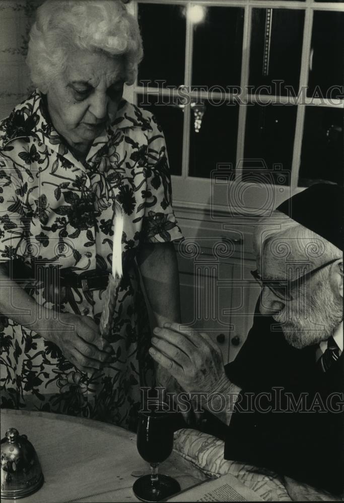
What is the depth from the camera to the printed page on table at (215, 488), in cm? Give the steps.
Edge pixels: (168, 500), (263, 500)
Physical size parallel to the image plane ≈ 22.6 cm
Size in pixels = 263 − 168 = 95 px
Focal length ≈ 540 px
Distance = focal length × physical size / size in pixels = 540 × 22.6 / 95 = 128.5 cm
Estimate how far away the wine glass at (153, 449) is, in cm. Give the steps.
Edge pixels: (152, 406), (162, 501)
Physical size parallel to the image plane ≈ 22.8 cm
Size in pixels = √((162 − 152)² + (501 − 406)²) = 96 px
Distance = focal length × physical size / size in pixels = 540 × 22.8 / 96 = 128.2 cm
